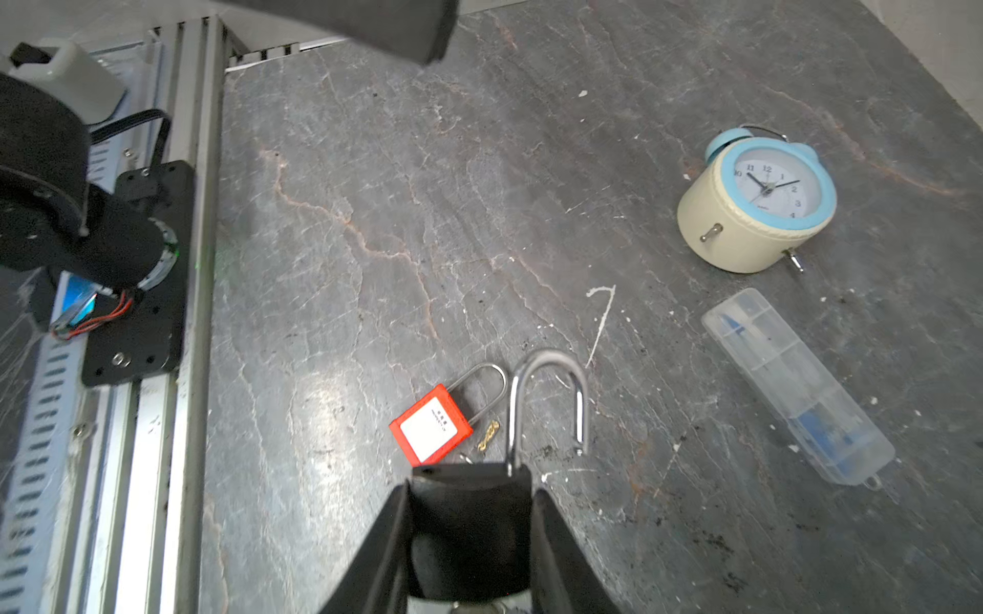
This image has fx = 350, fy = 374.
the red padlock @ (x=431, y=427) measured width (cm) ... 3.8
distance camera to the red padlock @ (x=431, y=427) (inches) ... 9.2
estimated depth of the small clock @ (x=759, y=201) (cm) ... 24.1
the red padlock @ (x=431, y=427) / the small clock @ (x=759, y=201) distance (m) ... 0.271
